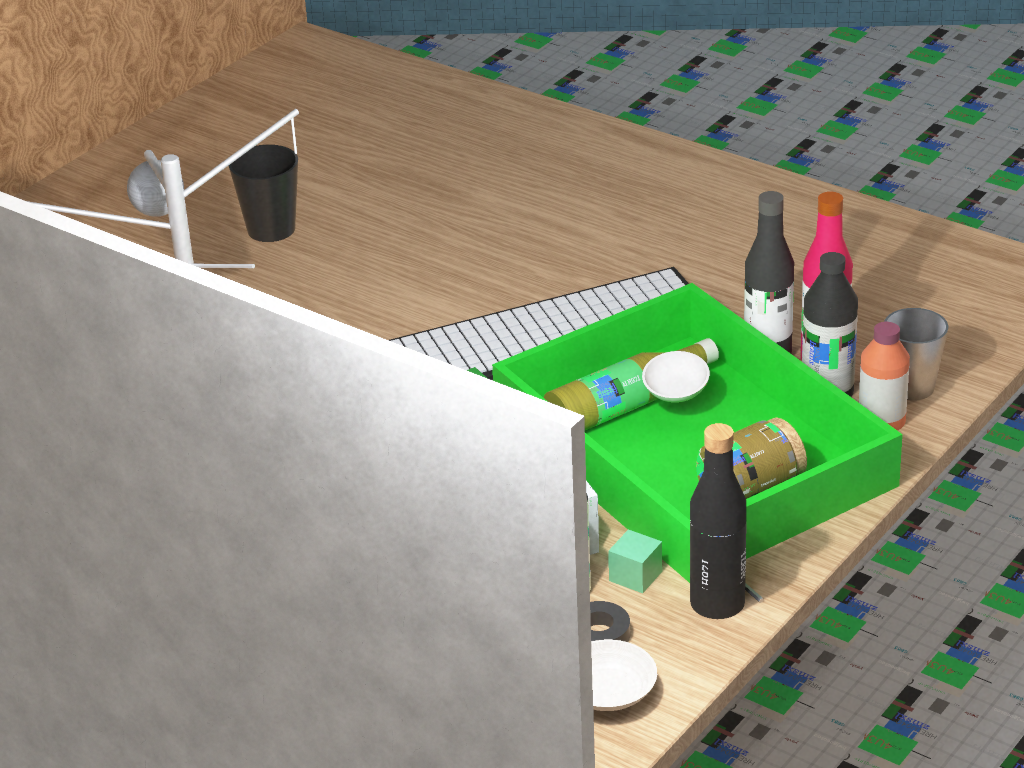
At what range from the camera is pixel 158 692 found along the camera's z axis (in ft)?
8.891

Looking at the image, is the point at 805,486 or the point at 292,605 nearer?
the point at 292,605

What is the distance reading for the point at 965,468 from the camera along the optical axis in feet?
12.847

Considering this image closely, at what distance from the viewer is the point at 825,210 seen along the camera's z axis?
9.522 feet

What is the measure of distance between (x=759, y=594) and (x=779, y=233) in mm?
489

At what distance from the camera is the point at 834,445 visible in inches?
113.56

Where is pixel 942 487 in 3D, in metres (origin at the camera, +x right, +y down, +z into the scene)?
(0.687, 0.165, 3.878)

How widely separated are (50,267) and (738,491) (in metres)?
0.750

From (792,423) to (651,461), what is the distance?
185 mm

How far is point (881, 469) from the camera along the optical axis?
109.67 inches

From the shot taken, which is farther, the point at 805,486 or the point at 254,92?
the point at 254,92

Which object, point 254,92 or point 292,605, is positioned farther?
point 254,92

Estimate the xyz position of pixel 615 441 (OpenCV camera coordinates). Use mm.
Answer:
(124, 69, 2909)

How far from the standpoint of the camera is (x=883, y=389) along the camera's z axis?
2.868 m

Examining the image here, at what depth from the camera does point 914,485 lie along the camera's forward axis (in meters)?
2.823

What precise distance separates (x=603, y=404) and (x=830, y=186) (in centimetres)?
65.4

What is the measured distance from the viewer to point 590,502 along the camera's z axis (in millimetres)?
2698

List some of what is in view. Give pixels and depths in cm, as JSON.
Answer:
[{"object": "cup", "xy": [267, 191], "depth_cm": 282.9}, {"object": "bottle", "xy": [831, 324], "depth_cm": 288.8}]
